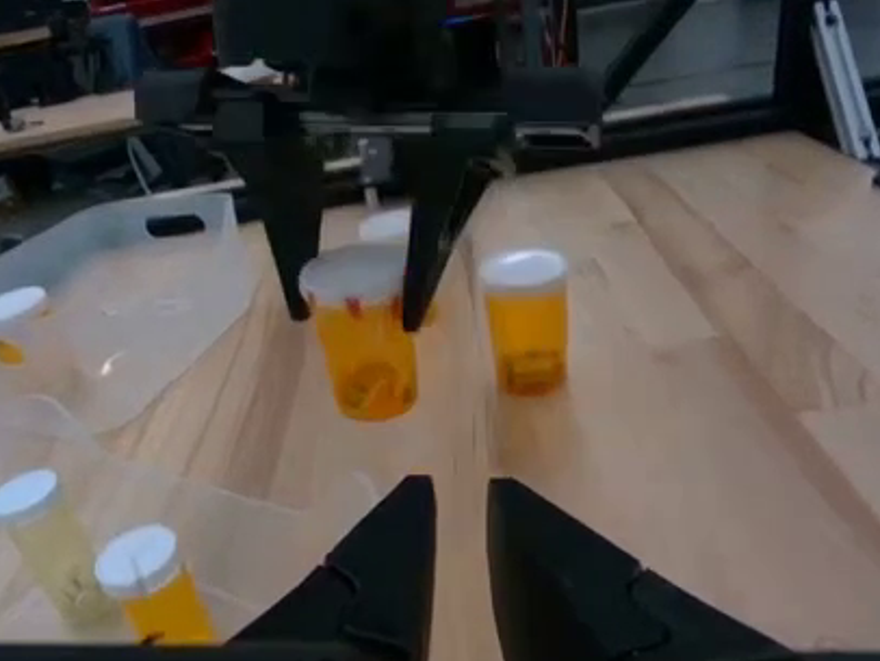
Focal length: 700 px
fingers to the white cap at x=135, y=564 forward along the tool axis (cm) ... 9.2
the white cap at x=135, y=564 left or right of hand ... left
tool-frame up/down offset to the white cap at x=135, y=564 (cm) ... down: 7.0
